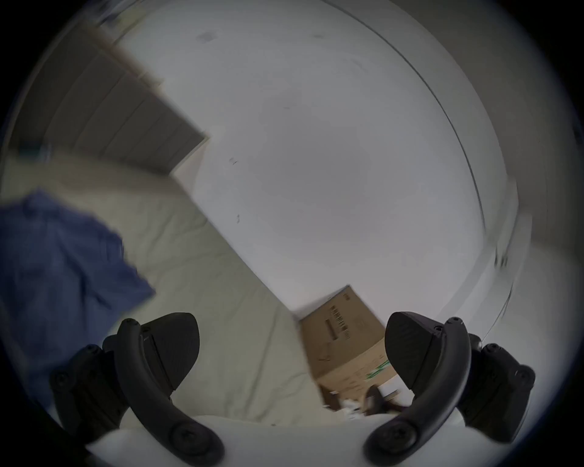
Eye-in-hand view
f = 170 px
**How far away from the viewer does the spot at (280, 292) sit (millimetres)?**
1243 mm

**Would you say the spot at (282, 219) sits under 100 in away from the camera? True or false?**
True

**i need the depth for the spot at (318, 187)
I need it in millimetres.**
1165 mm

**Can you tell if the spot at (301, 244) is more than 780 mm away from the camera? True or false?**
True

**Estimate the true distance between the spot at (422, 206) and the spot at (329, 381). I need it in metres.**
1.597 m

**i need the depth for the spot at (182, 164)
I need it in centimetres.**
99.6 cm

